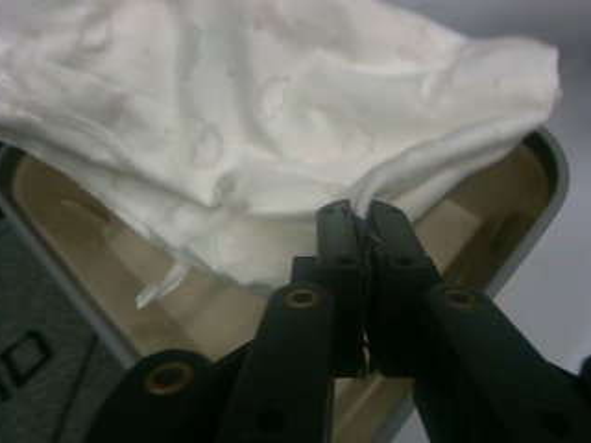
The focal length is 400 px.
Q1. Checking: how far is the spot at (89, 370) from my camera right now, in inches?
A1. about 40.1 in

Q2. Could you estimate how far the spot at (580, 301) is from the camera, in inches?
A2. about 8.5 in

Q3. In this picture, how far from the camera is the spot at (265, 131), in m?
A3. about 0.162 m

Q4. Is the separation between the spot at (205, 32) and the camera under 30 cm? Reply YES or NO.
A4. YES

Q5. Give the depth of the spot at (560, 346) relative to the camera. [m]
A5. about 0.209 m

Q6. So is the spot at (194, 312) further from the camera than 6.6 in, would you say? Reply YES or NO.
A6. YES

